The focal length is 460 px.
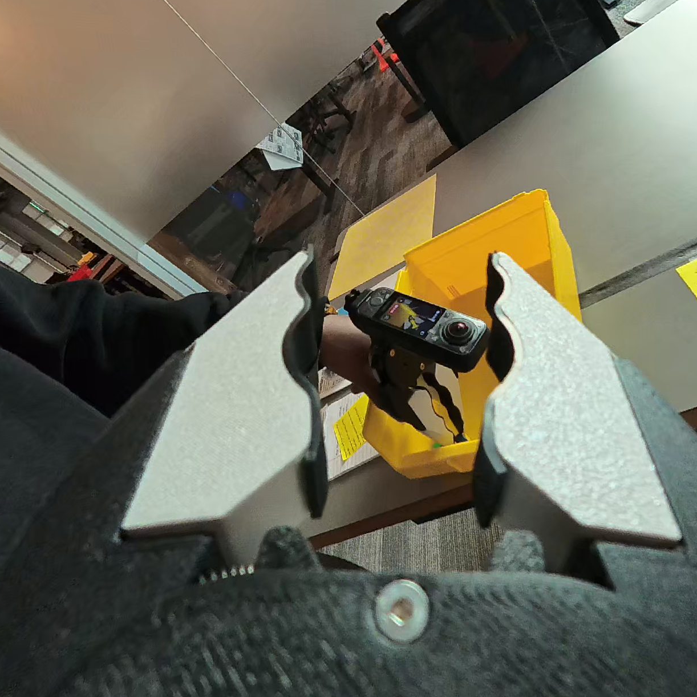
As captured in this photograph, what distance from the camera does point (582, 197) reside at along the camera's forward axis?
585 millimetres

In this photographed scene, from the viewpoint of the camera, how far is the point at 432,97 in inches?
44.10

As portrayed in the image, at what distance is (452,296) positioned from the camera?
0.659m

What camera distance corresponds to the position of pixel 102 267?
4.613m

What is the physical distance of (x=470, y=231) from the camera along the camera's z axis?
56.8cm

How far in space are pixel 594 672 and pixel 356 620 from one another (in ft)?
0.080

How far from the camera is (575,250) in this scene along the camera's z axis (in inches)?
21.30

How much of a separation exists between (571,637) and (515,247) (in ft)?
1.892

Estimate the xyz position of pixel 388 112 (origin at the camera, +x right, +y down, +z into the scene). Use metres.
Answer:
(0.425, -2.392, 4.323)

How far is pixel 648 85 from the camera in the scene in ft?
2.012

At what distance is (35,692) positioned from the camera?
0.056 m

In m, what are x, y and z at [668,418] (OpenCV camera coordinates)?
(0.055, 0.011, 0.073)

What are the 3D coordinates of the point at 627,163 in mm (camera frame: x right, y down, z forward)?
(385, -255, 557)

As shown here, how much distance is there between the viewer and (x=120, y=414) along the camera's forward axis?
0.086 meters
